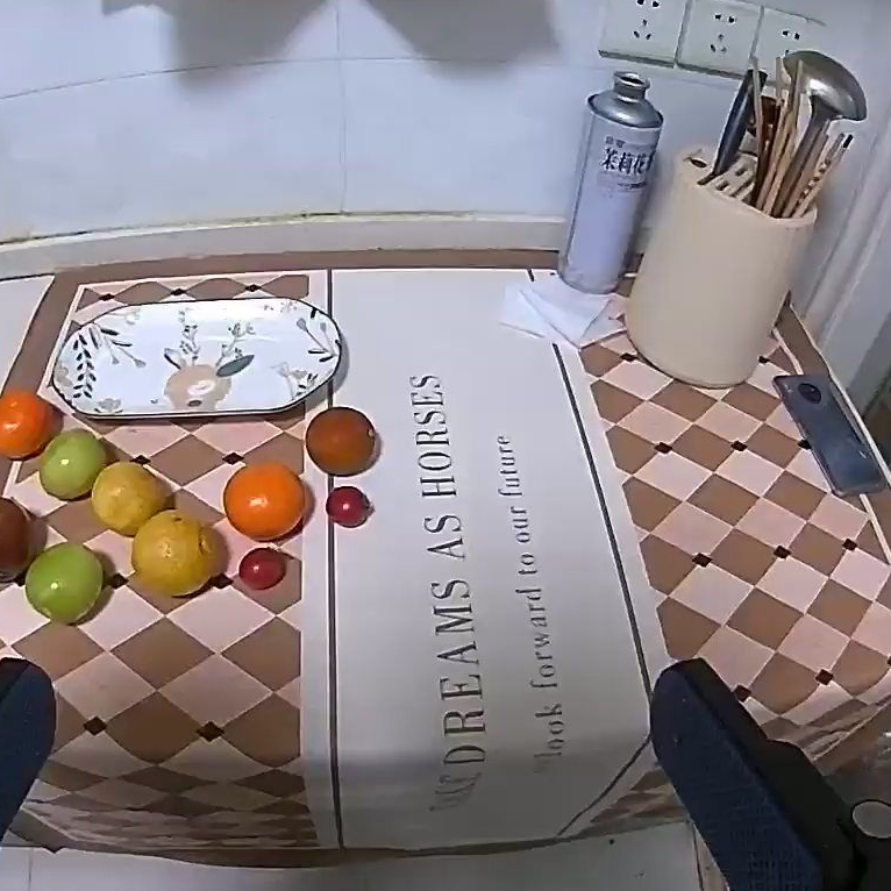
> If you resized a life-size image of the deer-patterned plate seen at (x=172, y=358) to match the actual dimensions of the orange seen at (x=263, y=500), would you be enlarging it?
no
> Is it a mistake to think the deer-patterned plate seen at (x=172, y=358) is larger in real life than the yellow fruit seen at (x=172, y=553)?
no
